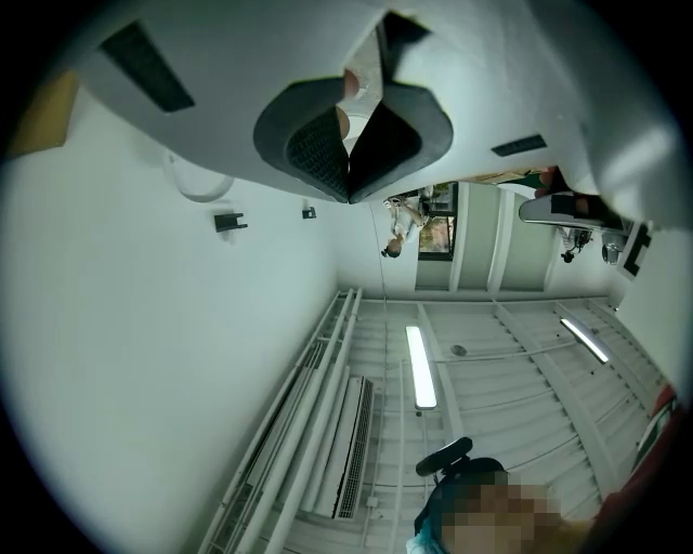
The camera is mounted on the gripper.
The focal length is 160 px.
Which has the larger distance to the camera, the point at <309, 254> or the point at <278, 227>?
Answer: the point at <309, 254>
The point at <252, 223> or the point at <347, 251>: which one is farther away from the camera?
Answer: the point at <347, 251>
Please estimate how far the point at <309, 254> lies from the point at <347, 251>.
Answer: approximately 1.04 metres
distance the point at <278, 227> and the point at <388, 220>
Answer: approximately 1.83 metres
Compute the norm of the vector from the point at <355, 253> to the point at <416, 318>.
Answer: approximately 1.54 metres
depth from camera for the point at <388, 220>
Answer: approximately 2.52 metres
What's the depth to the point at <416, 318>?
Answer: approximately 2.64 metres
